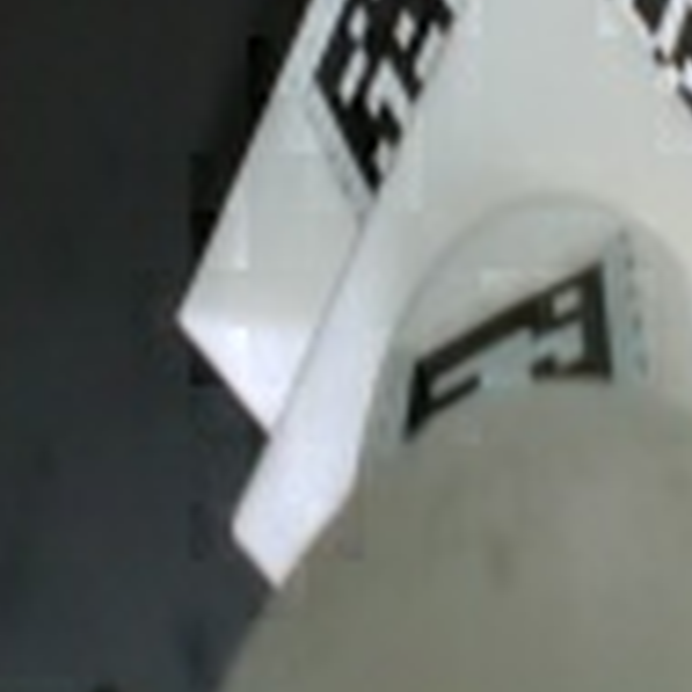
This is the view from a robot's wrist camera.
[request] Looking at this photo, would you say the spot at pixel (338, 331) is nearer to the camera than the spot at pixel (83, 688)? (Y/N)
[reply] Y.
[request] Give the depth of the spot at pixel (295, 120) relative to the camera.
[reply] 18.5 cm.
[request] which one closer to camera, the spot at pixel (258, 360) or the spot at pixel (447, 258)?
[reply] The spot at pixel (447, 258).
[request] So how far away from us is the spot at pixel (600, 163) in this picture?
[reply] 13.3 cm.
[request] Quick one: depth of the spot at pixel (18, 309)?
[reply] 20.7 cm.
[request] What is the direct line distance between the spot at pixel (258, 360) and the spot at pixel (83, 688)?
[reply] 5.2 cm.
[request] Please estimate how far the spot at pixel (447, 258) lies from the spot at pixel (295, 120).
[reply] 5.8 cm.
